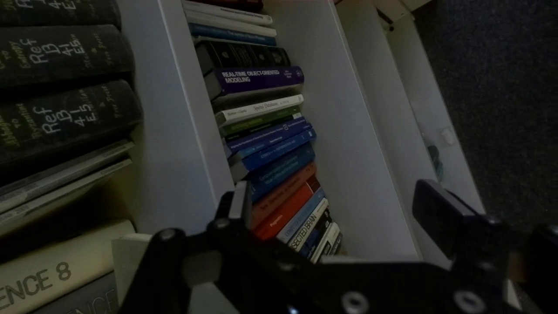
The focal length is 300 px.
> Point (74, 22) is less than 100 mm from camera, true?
No
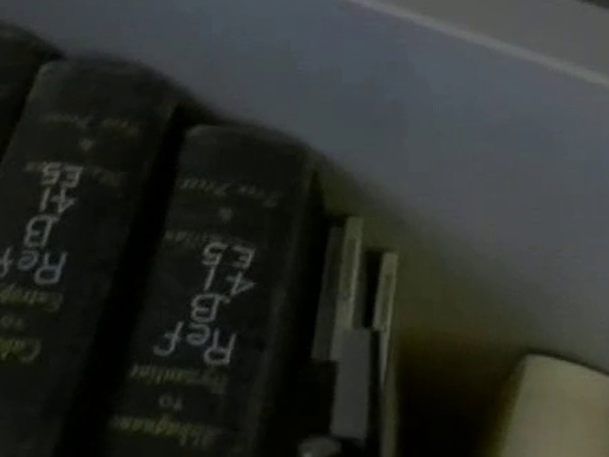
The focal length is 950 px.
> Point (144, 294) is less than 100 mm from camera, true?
No
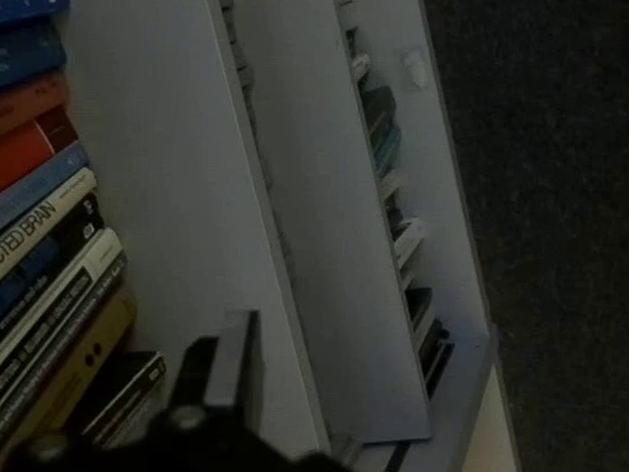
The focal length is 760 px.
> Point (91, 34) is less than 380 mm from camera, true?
No
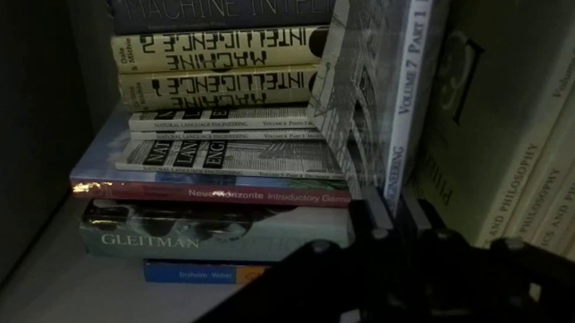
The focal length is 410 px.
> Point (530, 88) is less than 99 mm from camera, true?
No
